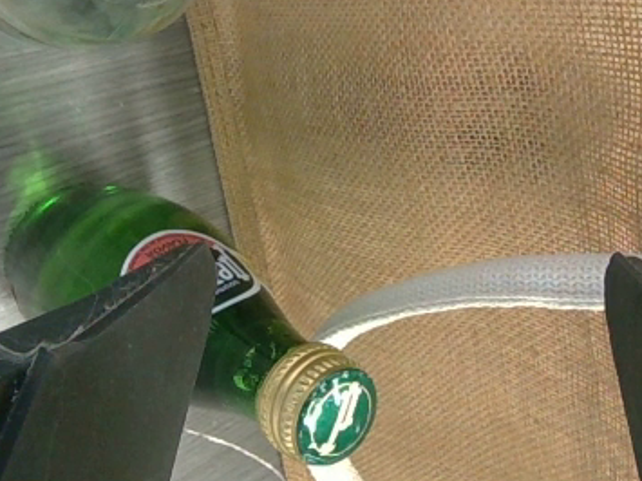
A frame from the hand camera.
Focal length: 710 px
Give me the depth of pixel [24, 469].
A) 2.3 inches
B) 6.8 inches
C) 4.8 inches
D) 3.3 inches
D) 3.3 inches

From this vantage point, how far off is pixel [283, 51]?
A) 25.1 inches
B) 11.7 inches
B) 11.7 inches

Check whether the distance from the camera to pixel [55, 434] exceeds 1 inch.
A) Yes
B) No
A) Yes

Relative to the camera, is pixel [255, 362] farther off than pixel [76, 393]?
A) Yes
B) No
A) Yes

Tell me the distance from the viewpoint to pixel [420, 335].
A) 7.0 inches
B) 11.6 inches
B) 11.6 inches

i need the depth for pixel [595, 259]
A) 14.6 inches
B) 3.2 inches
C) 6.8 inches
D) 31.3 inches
C) 6.8 inches

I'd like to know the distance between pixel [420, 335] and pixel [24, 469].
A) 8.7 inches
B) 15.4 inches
A) 8.7 inches

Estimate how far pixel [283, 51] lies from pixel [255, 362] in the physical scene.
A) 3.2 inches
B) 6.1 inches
B) 6.1 inches

